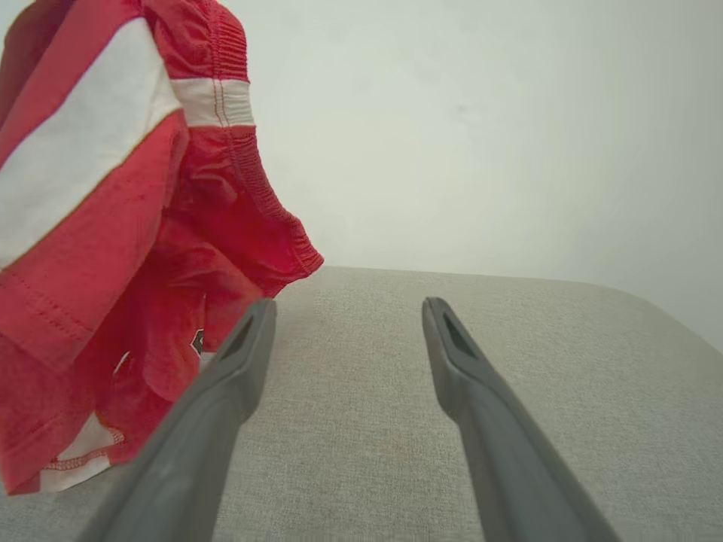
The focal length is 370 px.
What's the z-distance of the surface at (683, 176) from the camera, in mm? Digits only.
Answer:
527
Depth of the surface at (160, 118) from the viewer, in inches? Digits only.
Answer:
6.3
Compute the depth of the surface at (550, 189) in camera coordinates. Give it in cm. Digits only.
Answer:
55.1
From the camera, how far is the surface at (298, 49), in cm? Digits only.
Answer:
52.0
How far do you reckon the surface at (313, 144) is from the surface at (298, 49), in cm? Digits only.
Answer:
12.2
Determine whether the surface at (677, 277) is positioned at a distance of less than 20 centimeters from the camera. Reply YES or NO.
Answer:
NO
